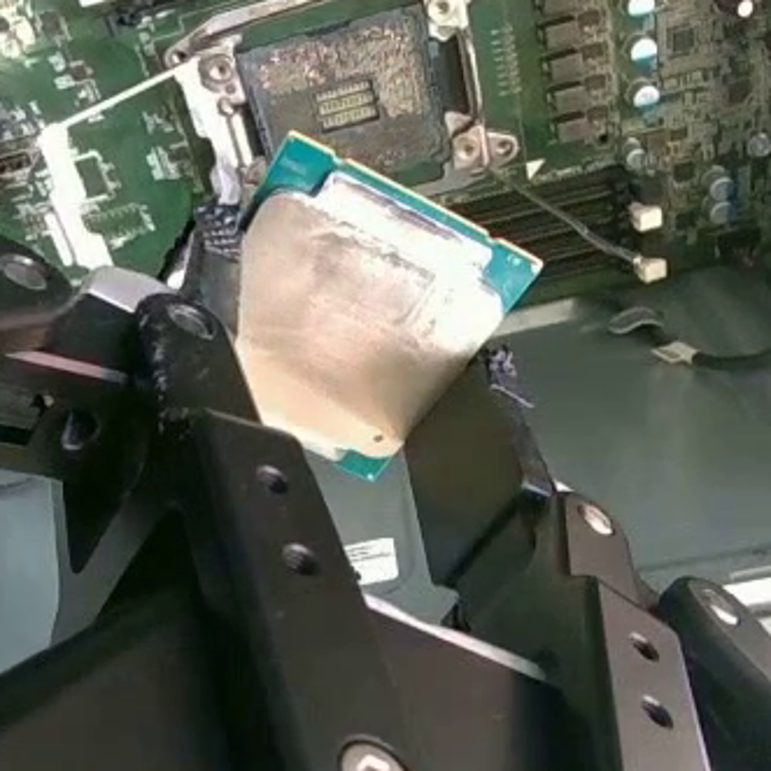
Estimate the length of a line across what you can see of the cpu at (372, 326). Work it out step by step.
Actual span ~ 4.1 cm
Edges: (238, 255), (458, 372)
Apparent span = sqrt((458 - 238)**2 + (372 - 255)**2) = 249 px
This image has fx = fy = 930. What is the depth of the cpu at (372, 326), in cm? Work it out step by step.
Depth = focal length * actual span / apparent span = 930 * 4.1 / 249 = 15.3 cm
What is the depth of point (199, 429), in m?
0.090
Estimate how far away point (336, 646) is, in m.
0.071
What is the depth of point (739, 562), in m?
0.231
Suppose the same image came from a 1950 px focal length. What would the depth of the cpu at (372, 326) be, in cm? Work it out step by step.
Depth = focal length * actual span / apparent span = 1950 * 4.1 / 249 = 32.1 cm
